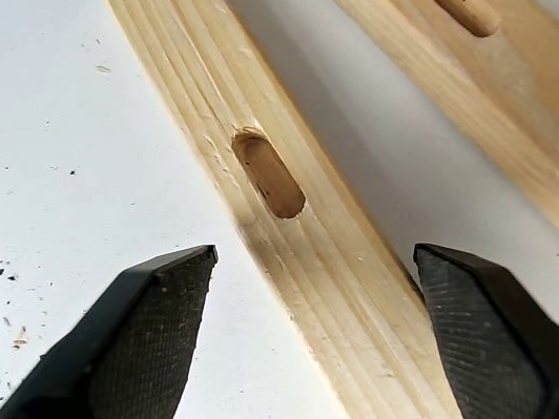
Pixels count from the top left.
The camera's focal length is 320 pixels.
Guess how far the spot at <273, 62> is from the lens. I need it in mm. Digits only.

132

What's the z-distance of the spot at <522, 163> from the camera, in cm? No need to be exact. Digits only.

9

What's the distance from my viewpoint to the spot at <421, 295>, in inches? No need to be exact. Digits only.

4

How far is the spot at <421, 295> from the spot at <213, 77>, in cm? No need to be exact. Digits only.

10

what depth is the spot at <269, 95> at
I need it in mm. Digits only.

112

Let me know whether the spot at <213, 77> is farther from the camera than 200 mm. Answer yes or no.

No.

